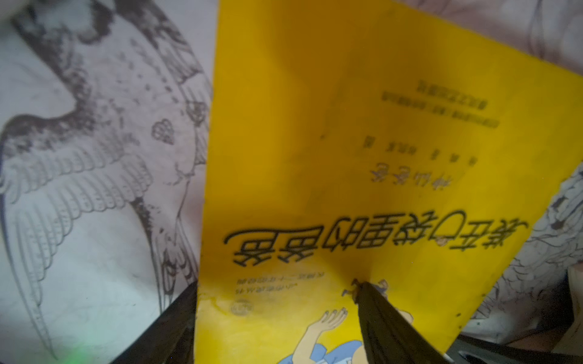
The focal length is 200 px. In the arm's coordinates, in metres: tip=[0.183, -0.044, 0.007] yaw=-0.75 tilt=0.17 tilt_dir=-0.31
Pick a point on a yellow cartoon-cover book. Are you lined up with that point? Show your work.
Yellow cartoon-cover book: pixel (315, 126)
Spot straight below the gripper: (282, 293)
Gap right in the image ≈ 0.010 m
Gap up in the image ≈ 0.073 m
Image right, in the arm's axes = (cos(yaw), sin(yaw)) = (cos(-0.75), sin(-0.75)) = (0.732, -0.682)
Image up, in the arm's axes = (-sin(yaw), cos(yaw)) = (0.682, 0.732)
Move = gap right · image right + gap up · image up = 0.010 · (0.732, -0.682) + 0.073 · (0.682, 0.732) = (0.057, 0.047) m
Target = tip + move = (0.183, -0.044) + (0.057, 0.047) = (0.240, 0.003) m
Distance to move = √(0.057² + 0.047²) = 0.074 m
Lined up (within 0.02 m)? 0.074 ≥ 0.02, so no
